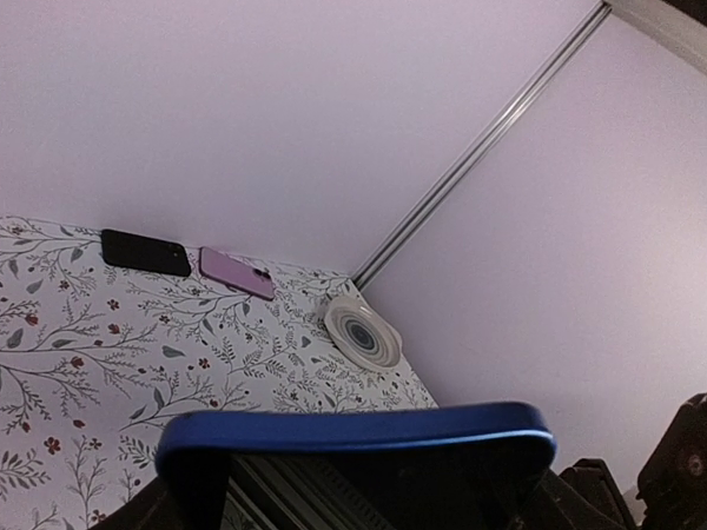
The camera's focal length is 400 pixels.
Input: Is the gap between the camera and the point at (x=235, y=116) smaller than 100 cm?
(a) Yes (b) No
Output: a
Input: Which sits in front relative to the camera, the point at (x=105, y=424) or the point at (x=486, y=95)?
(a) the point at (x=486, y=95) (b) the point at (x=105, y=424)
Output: b
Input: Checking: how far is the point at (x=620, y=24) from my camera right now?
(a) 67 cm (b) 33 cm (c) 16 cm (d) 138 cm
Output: a
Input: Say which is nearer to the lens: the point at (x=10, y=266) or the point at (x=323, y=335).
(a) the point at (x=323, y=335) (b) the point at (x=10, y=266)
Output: b
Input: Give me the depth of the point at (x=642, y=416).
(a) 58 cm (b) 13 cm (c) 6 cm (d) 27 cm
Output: a
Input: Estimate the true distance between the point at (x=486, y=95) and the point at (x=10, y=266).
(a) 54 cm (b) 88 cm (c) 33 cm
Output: b
